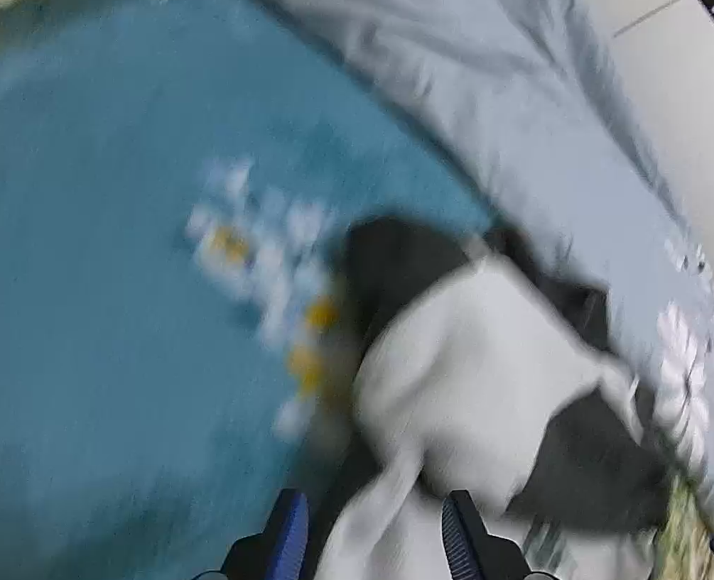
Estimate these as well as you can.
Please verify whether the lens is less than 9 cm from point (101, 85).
nope
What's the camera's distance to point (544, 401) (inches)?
9.7 in
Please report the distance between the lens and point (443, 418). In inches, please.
7.7 in
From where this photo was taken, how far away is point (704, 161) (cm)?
116.0 cm
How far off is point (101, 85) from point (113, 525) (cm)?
25.3 cm
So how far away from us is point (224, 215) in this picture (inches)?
9.6 in
